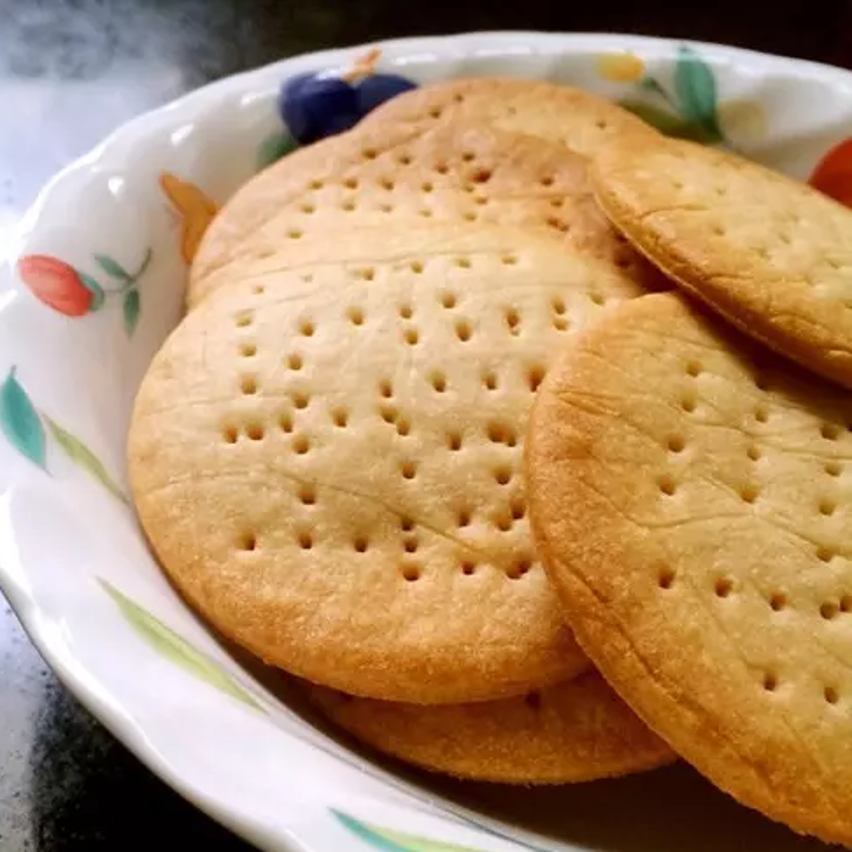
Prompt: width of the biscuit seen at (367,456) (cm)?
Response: 6.2 cm

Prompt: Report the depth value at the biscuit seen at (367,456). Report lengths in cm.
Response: 25.7 cm

